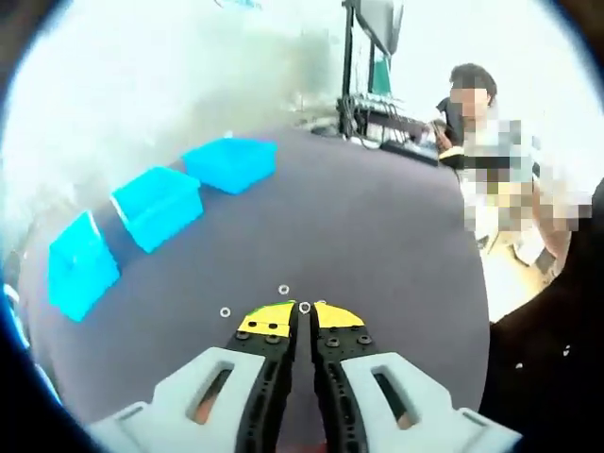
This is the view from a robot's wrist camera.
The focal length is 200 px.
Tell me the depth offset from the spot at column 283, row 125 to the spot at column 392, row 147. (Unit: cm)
-32.1
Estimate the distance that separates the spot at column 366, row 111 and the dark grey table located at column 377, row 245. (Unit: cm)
53.3
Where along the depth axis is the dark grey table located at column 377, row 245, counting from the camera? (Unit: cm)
23.0
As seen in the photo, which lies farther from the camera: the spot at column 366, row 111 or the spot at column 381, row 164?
spot at column 366, row 111
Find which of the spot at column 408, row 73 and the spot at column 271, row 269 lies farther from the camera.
spot at column 408, row 73
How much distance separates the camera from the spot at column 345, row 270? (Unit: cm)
20.1
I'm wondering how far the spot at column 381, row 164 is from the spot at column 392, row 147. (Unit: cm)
12.9
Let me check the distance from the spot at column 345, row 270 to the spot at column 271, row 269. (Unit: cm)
7.7
